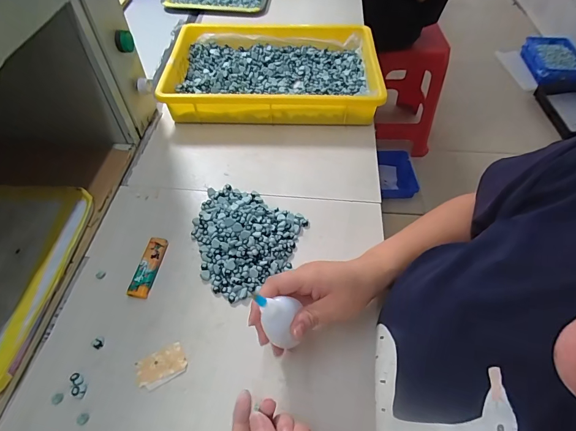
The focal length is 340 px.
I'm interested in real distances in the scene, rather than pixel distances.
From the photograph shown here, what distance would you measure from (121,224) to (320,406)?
1.116ft

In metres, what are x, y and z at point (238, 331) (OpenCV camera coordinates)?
(-0.055, 0.129, 0.380)

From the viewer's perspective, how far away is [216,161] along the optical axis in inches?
21.22

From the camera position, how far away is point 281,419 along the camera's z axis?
0.927ft

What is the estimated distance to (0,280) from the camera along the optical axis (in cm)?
39.1

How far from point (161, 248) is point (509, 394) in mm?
378

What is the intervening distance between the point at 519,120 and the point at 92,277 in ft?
6.822

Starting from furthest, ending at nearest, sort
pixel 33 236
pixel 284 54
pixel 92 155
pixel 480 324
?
pixel 284 54, pixel 92 155, pixel 33 236, pixel 480 324

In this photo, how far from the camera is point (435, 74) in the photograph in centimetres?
143.7

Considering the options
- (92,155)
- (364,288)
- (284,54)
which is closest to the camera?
(364,288)

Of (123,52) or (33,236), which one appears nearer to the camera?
(33,236)

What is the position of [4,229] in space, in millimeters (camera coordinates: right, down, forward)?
(-361, 18, 436)

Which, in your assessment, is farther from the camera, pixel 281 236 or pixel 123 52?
pixel 123 52

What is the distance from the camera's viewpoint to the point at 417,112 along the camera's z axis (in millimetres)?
1831

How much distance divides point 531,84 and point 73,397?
260.6cm

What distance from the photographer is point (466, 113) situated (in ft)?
5.543

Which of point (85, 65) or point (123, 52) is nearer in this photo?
point (85, 65)

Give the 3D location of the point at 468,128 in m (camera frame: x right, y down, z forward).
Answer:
(0.901, -0.436, 1.709)

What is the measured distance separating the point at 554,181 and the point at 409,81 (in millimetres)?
1728

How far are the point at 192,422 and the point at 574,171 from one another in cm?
38.6

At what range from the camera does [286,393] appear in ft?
1.123

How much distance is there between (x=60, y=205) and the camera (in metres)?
0.463

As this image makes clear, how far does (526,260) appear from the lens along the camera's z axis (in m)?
0.238
